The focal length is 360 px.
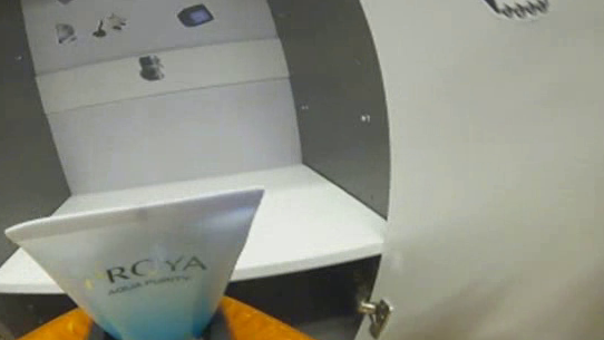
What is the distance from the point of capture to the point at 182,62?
1.550 feet

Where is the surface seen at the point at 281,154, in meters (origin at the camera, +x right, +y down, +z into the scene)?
(-0.031, -0.027, 0.561)

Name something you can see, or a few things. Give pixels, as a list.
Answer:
- white shelf (315, 224)
- white tube (148, 270)

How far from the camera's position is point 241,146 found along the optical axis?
0.537 meters

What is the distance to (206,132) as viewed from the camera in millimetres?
514

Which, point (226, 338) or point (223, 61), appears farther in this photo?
point (223, 61)

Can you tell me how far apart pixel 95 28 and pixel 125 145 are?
205 mm

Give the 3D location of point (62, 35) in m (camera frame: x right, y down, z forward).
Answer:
(-0.317, -0.229, 0.402)

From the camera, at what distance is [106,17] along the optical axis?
0.418 metres

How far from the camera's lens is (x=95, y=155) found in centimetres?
46.6

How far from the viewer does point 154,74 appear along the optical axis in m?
0.464

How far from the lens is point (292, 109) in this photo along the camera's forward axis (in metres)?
0.544

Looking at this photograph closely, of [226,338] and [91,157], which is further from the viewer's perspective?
[91,157]

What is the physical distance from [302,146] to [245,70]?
0.151m

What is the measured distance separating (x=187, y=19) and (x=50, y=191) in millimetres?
341

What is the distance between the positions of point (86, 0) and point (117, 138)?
244mm

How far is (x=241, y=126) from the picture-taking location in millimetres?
528

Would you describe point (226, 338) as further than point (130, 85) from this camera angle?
No
